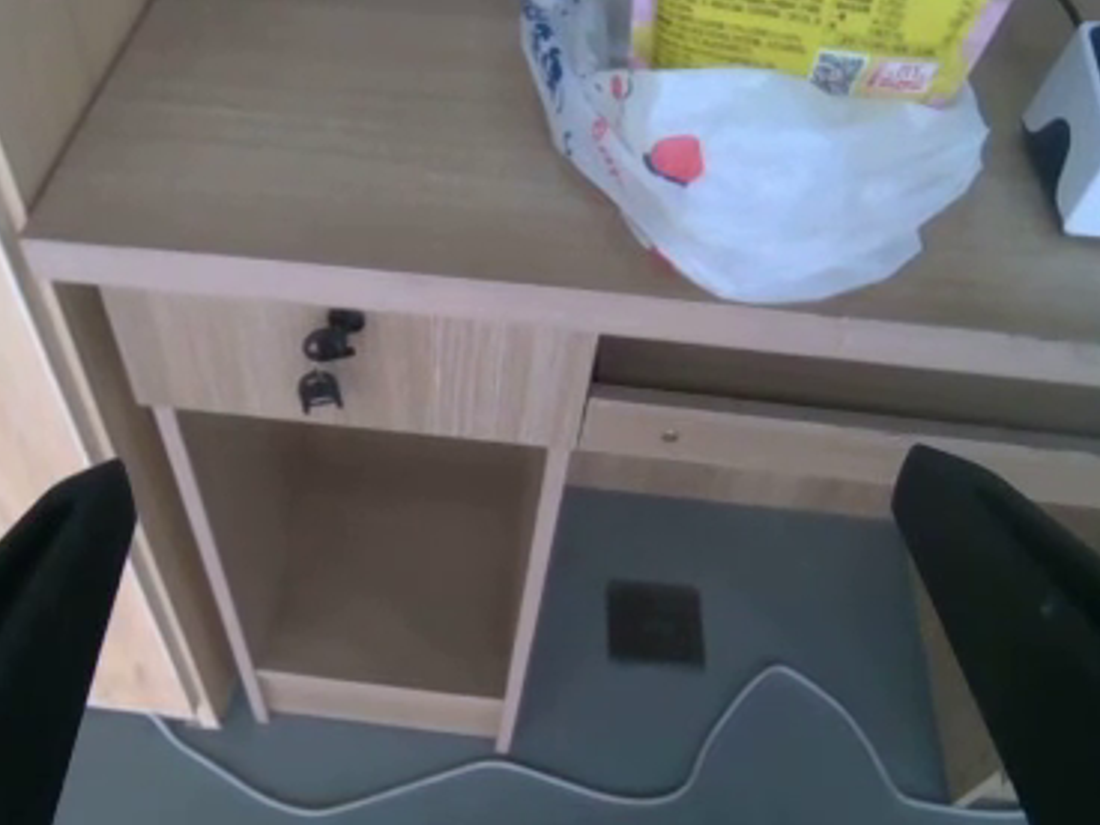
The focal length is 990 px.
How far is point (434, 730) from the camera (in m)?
1.078
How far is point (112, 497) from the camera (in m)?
0.126
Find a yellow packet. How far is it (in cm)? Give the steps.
Position in the image: (880, 34)
Endpoints: (632, 38), (987, 38)
Apparent size = 987 − 632 = 355 px
Physical size ≈ 16.0 cm
Distance from the camera = focal length × physical size / apparent size = 990 × 16.0 / 355 = 44.6 cm
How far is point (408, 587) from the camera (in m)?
1.049
